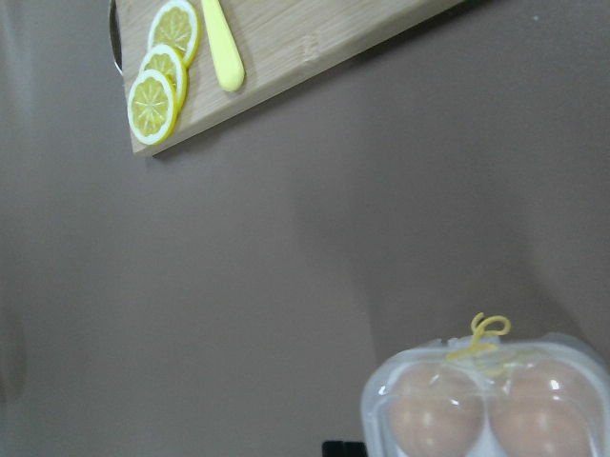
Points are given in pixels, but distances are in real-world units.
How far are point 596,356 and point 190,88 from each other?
0.998 feet

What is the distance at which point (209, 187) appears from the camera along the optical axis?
345 mm

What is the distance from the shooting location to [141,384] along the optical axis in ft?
1.290

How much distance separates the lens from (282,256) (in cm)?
30.4

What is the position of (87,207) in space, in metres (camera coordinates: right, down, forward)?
(-0.220, -0.020, 0.444)

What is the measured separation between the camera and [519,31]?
22.0 centimetres

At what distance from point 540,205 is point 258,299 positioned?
0.191 meters

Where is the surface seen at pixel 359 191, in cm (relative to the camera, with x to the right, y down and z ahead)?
(3.3, -2.2, 27.1)

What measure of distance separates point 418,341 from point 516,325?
0.173 feet

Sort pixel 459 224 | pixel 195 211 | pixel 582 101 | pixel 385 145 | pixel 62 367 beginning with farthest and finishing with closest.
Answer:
pixel 62 367, pixel 195 211, pixel 385 145, pixel 459 224, pixel 582 101

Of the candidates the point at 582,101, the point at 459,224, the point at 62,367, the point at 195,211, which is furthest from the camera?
the point at 62,367

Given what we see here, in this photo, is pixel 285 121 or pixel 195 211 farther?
pixel 195 211

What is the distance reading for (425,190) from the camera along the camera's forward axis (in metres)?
0.248

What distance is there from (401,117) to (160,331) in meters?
0.266

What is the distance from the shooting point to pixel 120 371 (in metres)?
0.411

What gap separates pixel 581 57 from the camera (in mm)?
206

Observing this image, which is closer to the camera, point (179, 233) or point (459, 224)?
point (459, 224)

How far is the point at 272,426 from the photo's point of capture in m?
0.310

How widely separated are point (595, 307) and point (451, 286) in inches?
2.60

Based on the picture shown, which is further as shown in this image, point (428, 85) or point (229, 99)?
point (229, 99)

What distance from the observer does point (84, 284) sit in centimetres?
44.7

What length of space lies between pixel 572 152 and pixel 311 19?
0.546 ft

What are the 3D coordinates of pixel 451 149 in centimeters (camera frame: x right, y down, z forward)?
(7.9, -4.2, 24.0)
